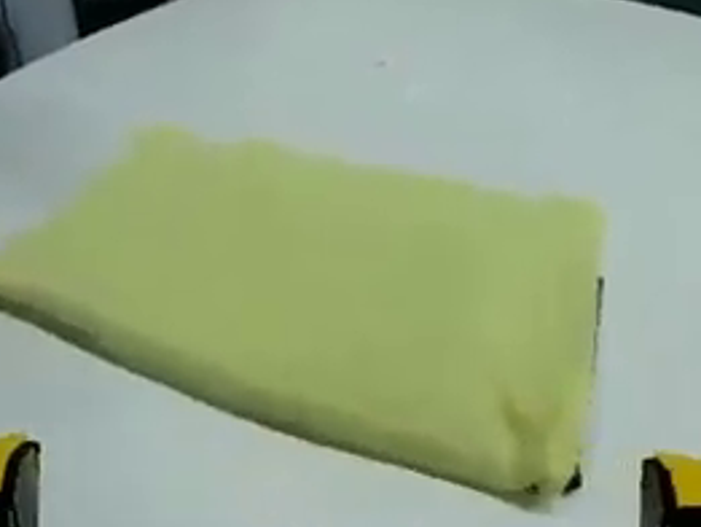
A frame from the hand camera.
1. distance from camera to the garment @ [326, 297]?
0.31 m
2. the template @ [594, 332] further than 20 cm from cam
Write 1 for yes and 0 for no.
1
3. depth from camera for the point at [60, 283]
0.32 m
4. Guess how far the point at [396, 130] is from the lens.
0.48 m
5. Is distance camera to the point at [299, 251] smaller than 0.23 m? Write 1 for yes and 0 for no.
0
